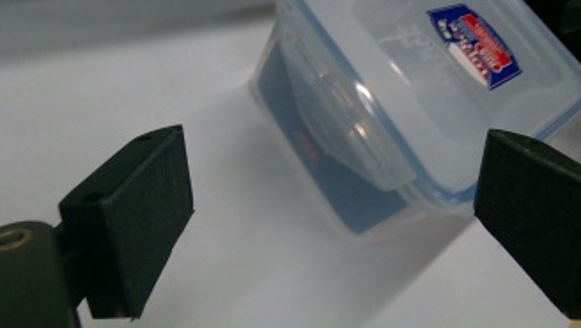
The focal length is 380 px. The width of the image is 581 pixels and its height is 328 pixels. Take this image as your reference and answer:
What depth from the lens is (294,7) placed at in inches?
6.36

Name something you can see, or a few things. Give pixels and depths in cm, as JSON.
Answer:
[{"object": "box", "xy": [427, 80], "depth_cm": 17.0}]

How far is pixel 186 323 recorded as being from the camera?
5.89 inches

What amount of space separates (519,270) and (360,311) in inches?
5.24

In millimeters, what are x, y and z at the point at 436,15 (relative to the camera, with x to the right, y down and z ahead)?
(76, -78, 196)

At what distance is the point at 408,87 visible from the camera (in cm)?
16.4

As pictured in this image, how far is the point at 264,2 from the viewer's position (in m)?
0.255

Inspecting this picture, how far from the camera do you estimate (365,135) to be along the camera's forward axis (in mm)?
157

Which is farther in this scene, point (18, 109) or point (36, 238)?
point (18, 109)

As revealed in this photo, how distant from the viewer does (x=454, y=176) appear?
0.150 m

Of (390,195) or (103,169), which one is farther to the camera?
(390,195)

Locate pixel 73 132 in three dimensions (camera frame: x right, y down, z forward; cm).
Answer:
(-9.2, -1.4, 16.6)

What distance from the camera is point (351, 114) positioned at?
159 mm

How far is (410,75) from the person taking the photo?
0.167 m

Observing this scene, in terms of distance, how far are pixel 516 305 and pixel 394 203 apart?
0.133 m

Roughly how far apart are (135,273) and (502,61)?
0.672 ft

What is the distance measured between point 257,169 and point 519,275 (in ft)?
0.612

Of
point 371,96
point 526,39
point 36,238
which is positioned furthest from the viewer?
point 526,39
